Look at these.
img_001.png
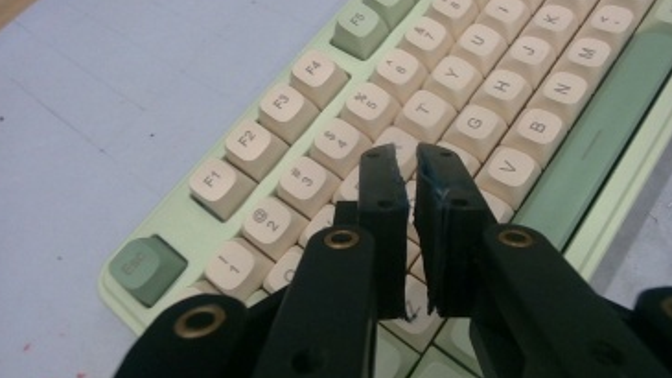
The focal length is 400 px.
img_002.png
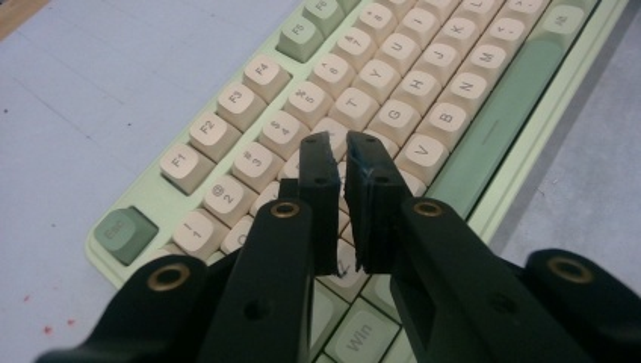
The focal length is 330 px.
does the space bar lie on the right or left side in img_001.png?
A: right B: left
A
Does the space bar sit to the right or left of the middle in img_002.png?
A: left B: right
B
